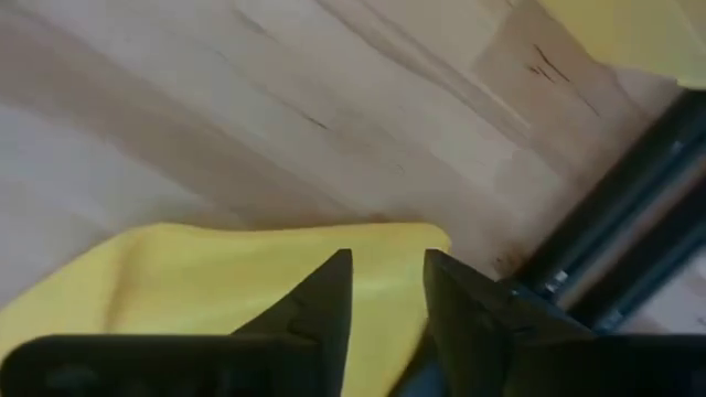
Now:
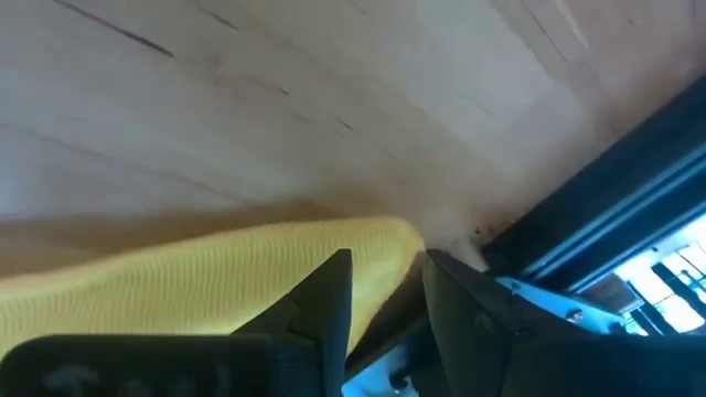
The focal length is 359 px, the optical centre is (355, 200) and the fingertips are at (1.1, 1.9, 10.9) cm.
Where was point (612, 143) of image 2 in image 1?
[585, 197]
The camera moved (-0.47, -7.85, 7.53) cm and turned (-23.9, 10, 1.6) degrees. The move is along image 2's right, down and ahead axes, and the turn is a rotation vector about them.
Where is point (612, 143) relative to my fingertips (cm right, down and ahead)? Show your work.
In image 1: (585, 197)
Lens distortion: small
With the camera's turn undone = (585, 197) rotated by (23.9, -10, -1.6) degrees = (519, 39)
Parallax in y = 39 - 143 = -104 px
Pixels from centre = 39 - 200 = -161 px
Depth = (focal length * move down - pixels from centre * move ahead) / parallax = (359 * (-7.85) - (-161) * 7.53) / (-104) = (-2818.15 - (-1212.33)) / (-104) = -1605.82 / (-104) = 15.4 cm
Right of the camera ~ 11.2 cm
Down from the camera ~ -2.5 cm
From the fingertips = (right, down, depth) - fingertips = (11.2, -2.5, 15.4) - (1.1, 1.9, 10.9) = (10.1, -4.4, 4.5) cm
Between the fingers? no
